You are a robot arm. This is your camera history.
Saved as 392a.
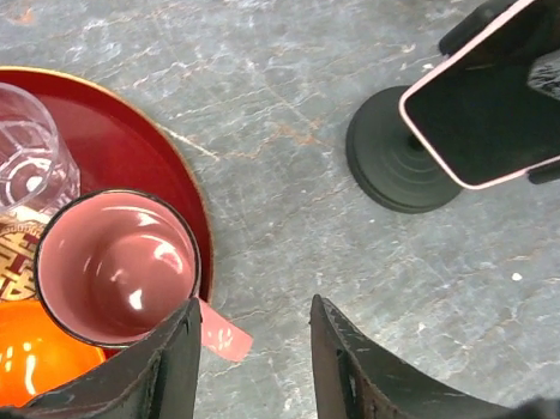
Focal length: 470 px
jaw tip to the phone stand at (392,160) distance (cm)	28.1
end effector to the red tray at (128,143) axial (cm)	22.8
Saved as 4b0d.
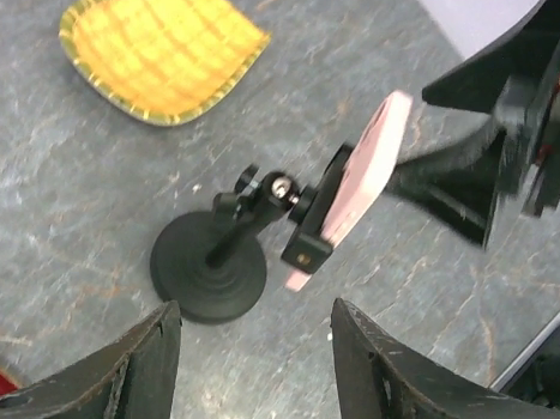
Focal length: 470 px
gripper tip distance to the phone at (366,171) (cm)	11.8
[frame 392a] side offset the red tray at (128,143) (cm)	left by 10.5
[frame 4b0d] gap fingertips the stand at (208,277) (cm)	28.9
